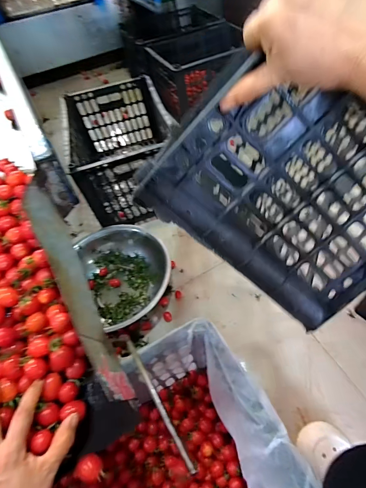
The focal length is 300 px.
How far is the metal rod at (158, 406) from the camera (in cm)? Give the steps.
Edges: (126, 338), (193, 474)
Real span ~ 17.5 cm
Apparent span = sqrt((193 - 126)**2 + (474 - 338)**2) = 152 px
Distance from the camera = focal length * real span / apparent span = 300 * 17.5 / 152 = 34.5 cm
